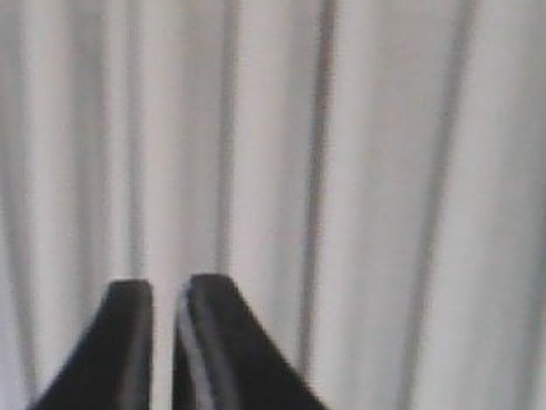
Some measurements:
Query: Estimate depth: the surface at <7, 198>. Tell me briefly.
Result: Close to 103.6 centimeters.
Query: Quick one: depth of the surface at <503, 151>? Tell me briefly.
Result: The depth is 100.8 centimeters.
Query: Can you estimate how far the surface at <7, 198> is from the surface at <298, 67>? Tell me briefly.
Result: 38.5 centimeters or so.
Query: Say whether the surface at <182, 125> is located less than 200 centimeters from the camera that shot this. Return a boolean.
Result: true
